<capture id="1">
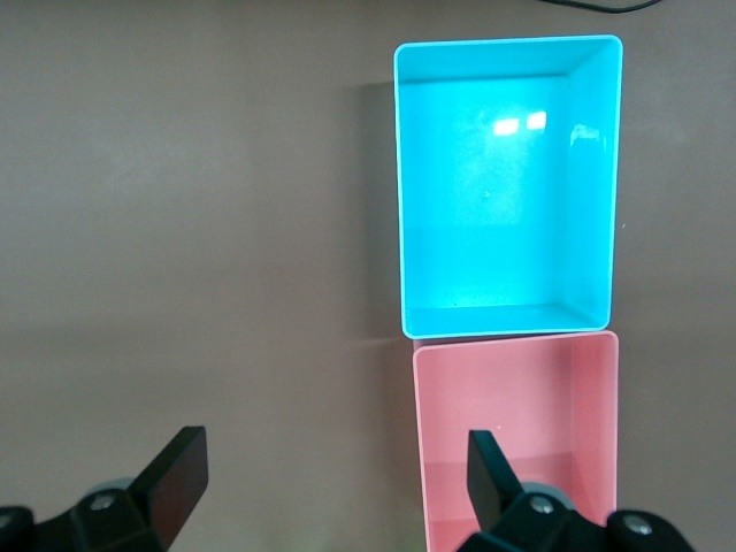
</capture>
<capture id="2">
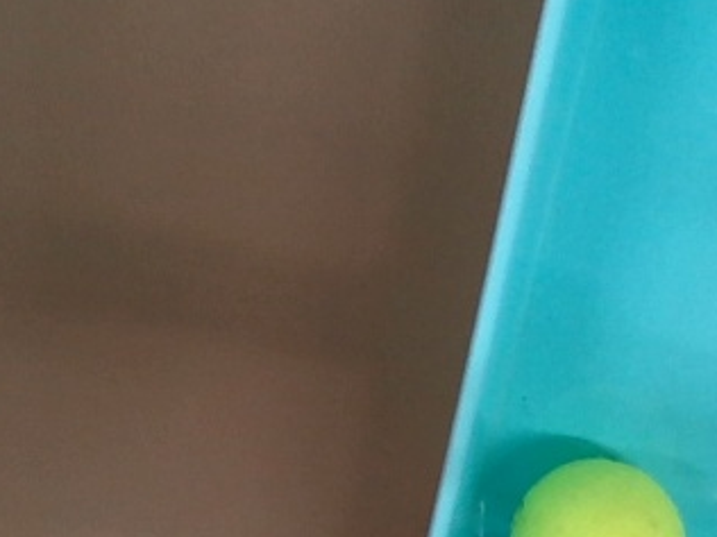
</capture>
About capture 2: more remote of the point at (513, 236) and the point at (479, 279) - The point at (479, 279)
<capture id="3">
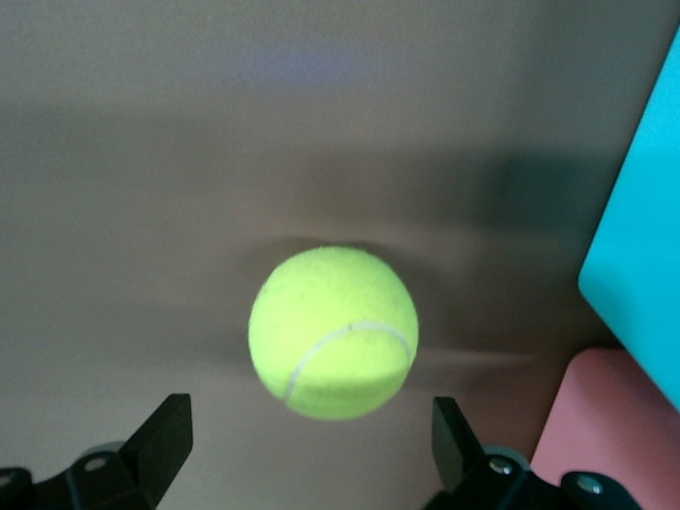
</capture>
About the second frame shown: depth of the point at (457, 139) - 12.1 in
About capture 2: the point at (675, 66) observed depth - 11.1 in
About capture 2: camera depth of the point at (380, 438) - 14.0 in
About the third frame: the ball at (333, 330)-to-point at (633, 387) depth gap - 1.2 in
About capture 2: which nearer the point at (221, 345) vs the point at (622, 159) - The point at (622, 159)
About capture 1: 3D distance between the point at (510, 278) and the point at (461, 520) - 14.6 in
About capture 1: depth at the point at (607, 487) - 21.8 in
